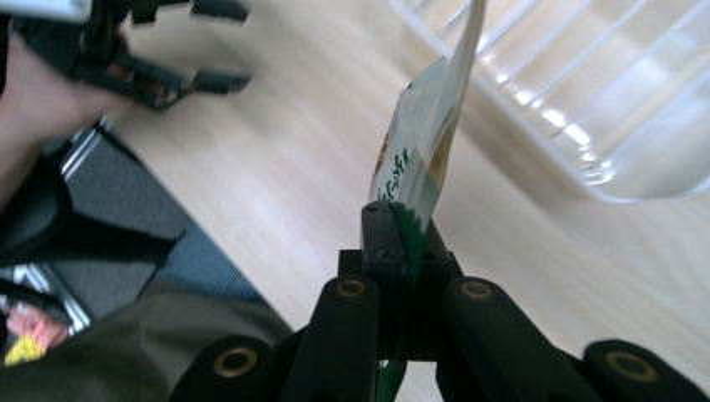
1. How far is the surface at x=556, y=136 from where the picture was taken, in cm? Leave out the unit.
28.0
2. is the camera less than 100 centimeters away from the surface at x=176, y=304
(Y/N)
Y
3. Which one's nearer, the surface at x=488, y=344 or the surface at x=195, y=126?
surface at x=488, y=344
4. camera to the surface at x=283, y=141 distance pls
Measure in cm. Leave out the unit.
33.1
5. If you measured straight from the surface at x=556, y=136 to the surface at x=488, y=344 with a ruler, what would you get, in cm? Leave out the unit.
27.1
